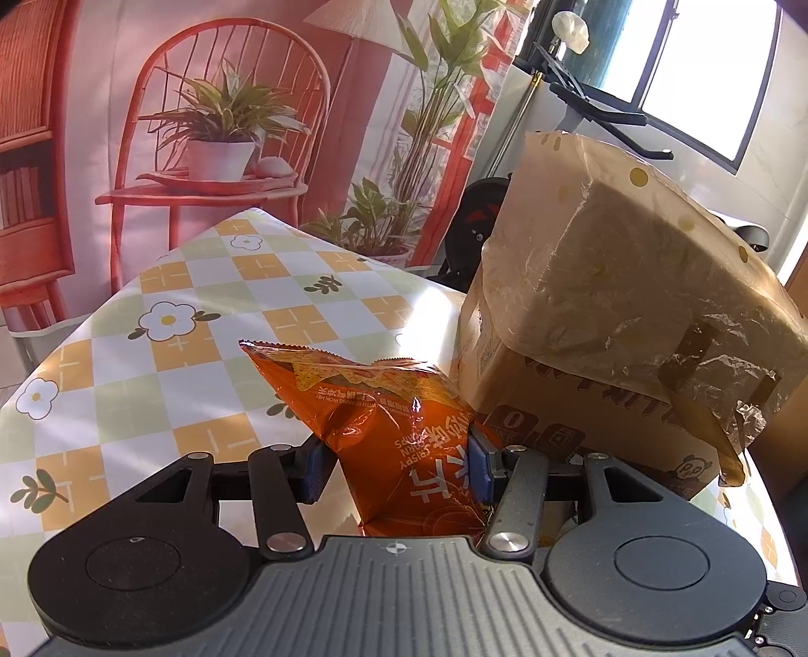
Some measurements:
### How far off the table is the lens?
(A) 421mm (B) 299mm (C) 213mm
(C)

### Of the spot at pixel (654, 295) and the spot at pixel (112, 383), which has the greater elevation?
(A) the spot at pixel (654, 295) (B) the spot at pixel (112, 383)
(A)

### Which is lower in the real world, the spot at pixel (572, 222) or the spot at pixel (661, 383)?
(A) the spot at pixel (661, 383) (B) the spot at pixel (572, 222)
(A)

